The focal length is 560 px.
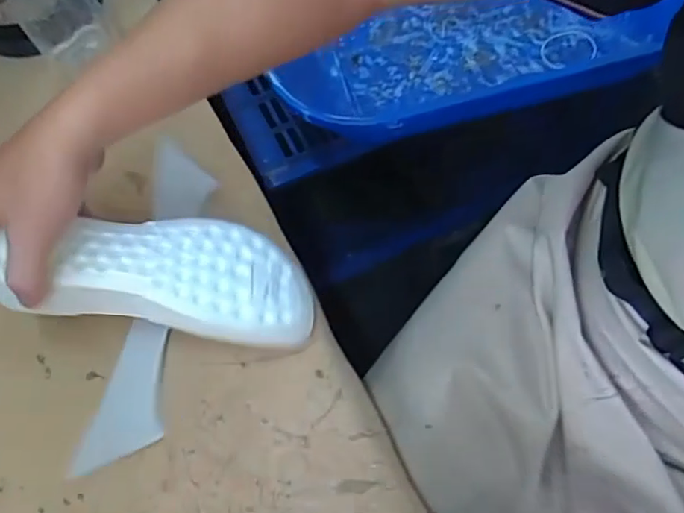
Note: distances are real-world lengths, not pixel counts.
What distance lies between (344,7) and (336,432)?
29.5 cm

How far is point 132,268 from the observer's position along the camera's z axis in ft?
1.31

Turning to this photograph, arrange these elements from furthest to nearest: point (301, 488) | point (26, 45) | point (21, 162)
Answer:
point (26, 45)
point (301, 488)
point (21, 162)

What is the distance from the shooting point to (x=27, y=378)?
0.44 meters

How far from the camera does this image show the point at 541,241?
49.9 centimetres

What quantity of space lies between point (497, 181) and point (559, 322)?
71.2 centimetres

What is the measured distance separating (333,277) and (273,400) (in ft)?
2.54

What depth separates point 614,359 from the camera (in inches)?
18.19

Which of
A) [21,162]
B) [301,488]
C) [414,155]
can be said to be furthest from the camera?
[414,155]

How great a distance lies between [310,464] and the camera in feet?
1.33

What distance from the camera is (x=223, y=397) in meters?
0.42

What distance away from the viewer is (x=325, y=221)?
1131 millimetres

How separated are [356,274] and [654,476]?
0.79m

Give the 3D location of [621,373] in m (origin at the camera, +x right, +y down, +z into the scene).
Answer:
(0.221, 0.093, 0.462)

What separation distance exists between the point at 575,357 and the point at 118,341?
368mm

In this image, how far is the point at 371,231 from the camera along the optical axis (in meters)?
1.17

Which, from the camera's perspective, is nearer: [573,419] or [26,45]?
[573,419]

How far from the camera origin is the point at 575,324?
472 mm

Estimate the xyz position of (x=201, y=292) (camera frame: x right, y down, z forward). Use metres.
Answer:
(-0.101, 0.026, 0.399)

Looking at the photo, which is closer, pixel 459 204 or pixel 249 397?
pixel 249 397

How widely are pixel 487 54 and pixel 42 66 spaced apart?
58.3 cm

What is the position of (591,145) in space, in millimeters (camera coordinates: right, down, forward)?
(467, -209, 1091)
